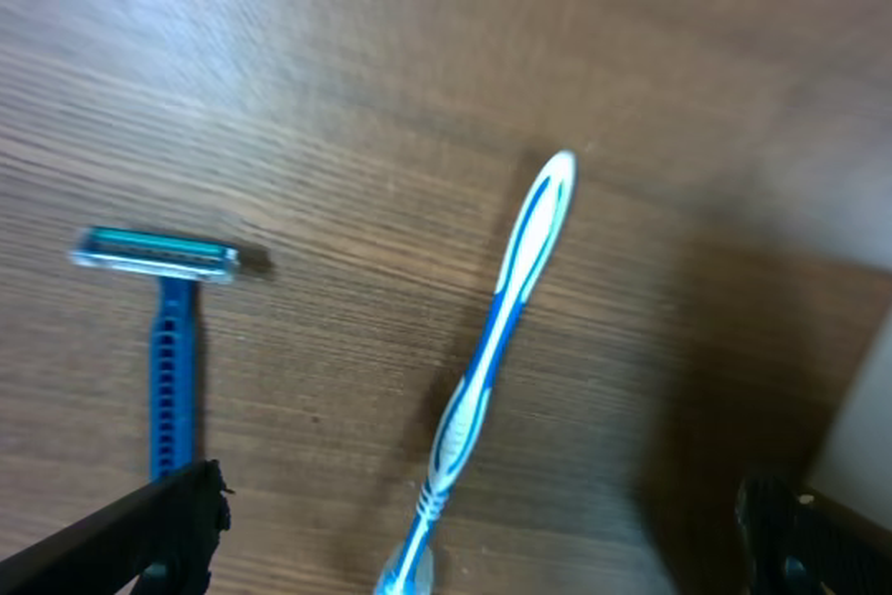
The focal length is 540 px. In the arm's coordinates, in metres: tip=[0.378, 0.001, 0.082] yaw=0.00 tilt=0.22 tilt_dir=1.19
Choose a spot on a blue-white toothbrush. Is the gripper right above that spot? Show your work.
Blue-white toothbrush: at (554, 199)
Where the gripper would land: (458, 332)
Offset right in the picture ≈ 0.030 m
Offset up in the picture ≈ 0.045 m
Picture right, in the arm's axes = (cos(yaw), sin(yaw)) = (cos(0.00), sin(0.00)) = (1.000, 0.000)
Picture up, in the arm's axes = (-sin(yaw), cos(yaw)) = (0.000, 1.000)
Move = offset right × picture right + offset up × picture up = 0.030 × (1.000, 0.000) + 0.045 × (0.000, 1.000) = (0.030, 0.045) m
New position = tip + move = (0.378, 0.001) + (0.030, 0.045) = (0.408, 0.046) m
Distance to move = √(0.030² + 0.045²) = 0.054 m
Lined up (within 0.02 m)? 0.054 ≥ 0.02, so no
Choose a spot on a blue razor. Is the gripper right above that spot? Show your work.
Blue razor: at (182, 261)
Where the gripper would land: (458, 332)
Offset right in the picture ≈ -0.081 m
Offset up in the picture ≈ 0.028 m
Picture right, in the arm's axes = (cos(yaw), sin(yaw)) = (cos(0.00), sin(0.00)) = (1.000, 0.000)
Picture up, in the arm's axes = (-sin(yaw), cos(yaw)) = (0.000, 1.000)
Move = offset right × picture right + offset up × picture up = -0.081 × (1.000, 0.000) + 0.028 × (0.000, 1.000) = (-0.081, 0.028) m
New position = tip + move = (0.378, 0.001) + (-0.081, 0.028) = (0.297, 0.029) m
Distance to move = √((-0.081)² + 0.028²) = 0.086 m
Lined up (within 0.02 m)? 0.086 ≥ 0.02, so no
